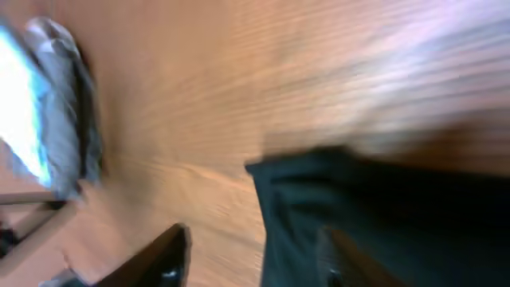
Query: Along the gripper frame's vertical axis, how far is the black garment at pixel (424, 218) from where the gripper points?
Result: The gripper should go 4.2 centimeters down.
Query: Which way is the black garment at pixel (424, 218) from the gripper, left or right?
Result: Easy: right.
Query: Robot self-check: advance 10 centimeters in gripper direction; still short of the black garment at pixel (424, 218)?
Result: No.
